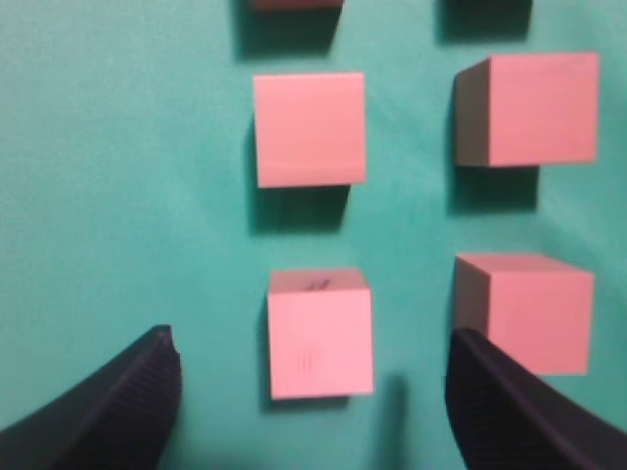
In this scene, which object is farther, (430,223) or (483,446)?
(430,223)

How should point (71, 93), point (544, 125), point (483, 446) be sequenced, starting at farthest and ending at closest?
point (71, 93) > point (544, 125) > point (483, 446)

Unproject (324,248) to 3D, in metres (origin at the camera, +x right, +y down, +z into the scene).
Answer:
(0.003, 0.011, 0.166)

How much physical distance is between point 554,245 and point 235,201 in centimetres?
11.2

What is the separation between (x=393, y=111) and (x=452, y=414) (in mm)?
95

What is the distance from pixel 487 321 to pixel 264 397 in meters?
0.082

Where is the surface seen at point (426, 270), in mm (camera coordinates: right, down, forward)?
(39, 19, 169)

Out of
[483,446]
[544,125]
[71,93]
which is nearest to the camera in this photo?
[483,446]

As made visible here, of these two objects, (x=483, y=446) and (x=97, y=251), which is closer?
(x=483, y=446)

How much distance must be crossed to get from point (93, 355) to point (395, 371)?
105 millimetres

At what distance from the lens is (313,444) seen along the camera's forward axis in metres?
0.174

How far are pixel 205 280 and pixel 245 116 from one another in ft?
0.189

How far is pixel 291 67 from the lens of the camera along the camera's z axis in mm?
159

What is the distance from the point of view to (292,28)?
0.516ft

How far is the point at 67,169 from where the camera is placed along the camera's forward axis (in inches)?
6.27

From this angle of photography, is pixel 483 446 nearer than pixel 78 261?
Yes

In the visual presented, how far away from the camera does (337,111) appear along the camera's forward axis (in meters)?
0.134

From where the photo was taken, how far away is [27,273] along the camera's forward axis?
0.533ft

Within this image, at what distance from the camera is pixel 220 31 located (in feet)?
0.514

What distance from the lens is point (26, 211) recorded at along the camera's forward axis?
6.31 inches

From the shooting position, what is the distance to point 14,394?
0.167m

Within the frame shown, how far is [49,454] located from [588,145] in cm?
14.3

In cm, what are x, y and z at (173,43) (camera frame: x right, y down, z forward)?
(-4.6, -5.6, 15.6)
